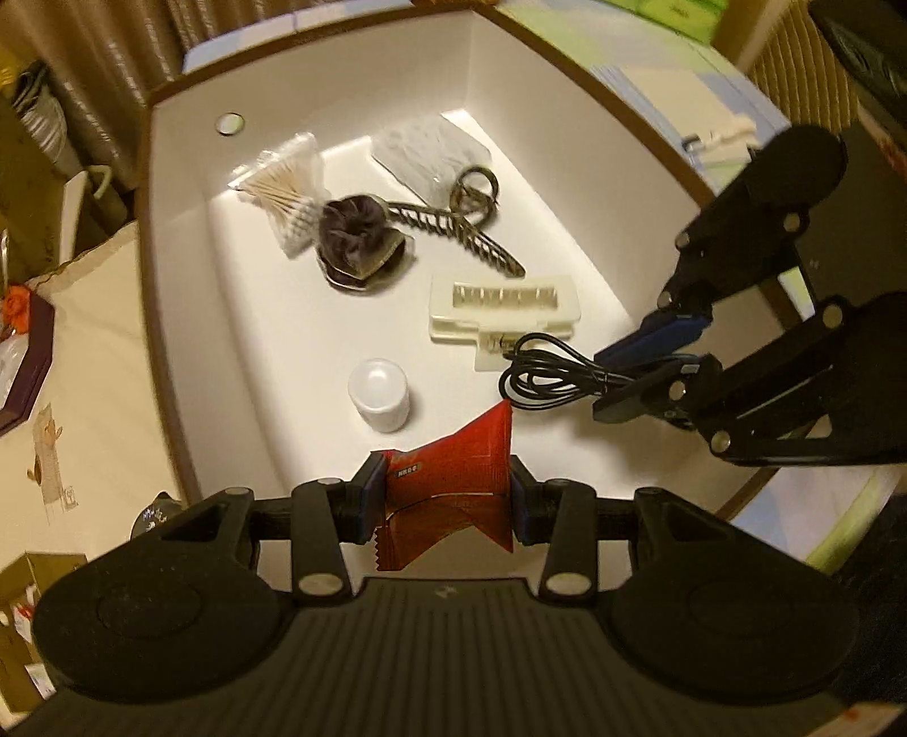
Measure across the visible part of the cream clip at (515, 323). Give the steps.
Physical size ≈ 8.7 cm
Opposite edges: (428, 322), (577, 324)
Size in the image = sqrt((577 - 428)^2 + (324 - 322)^2) = 149 px
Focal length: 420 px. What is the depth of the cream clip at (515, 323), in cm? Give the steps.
Distance = focal length * physical size / size in the image = 420 * 8.7 / 149 = 24.5 cm
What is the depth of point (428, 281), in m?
0.266
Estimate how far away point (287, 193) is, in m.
0.259
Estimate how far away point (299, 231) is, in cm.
25.6
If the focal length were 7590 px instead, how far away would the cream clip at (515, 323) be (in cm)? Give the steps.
Distance = focal length * physical size / size in the image = 7590 * 8.7 / 149 = 443.2 cm
